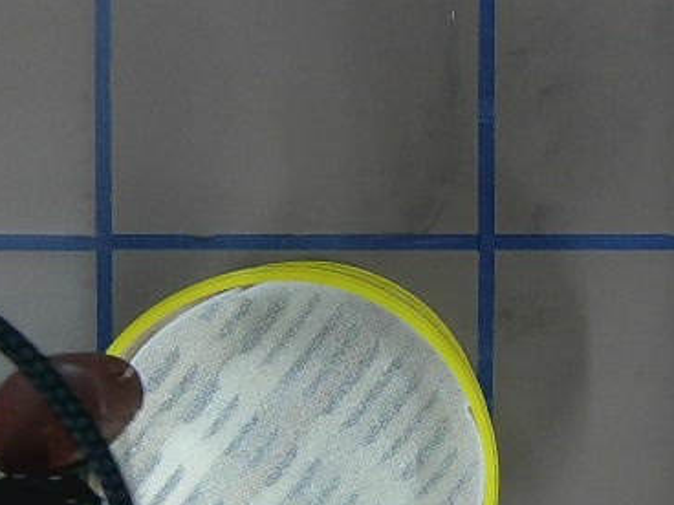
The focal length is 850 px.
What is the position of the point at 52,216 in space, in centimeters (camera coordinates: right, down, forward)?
(-18.0, -2.3, 56.7)

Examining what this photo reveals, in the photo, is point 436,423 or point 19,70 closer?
point 436,423

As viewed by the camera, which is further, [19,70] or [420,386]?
[19,70]

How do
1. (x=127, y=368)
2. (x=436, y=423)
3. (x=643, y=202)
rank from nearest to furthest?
(x=127, y=368), (x=436, y=423), (x=643, y=202)

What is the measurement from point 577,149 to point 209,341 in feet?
0.83

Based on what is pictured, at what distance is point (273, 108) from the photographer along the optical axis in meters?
0.55

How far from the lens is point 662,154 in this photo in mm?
518

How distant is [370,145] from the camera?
1.774 feet

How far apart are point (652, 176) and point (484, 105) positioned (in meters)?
0.12

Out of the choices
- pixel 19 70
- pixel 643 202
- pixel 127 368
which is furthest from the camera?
pixel 19 70

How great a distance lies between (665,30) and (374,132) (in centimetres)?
19.5

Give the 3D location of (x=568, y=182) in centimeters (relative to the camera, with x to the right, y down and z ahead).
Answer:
(14.7, -4.5, 52.6)

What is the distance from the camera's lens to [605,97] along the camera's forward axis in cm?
52.2

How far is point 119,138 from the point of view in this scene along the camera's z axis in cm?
56.0

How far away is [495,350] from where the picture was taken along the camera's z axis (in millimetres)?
535

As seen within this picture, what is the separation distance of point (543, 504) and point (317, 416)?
0.18 metres

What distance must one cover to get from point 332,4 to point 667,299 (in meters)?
0.28

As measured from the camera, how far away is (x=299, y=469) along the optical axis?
0.47 m

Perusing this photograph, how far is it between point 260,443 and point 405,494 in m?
0.08

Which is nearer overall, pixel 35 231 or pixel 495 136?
pixel 495 136

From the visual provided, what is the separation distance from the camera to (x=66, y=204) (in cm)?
56.5

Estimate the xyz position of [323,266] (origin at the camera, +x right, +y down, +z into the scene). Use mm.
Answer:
(-8, 9, 531)

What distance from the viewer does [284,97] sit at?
0.55 meters
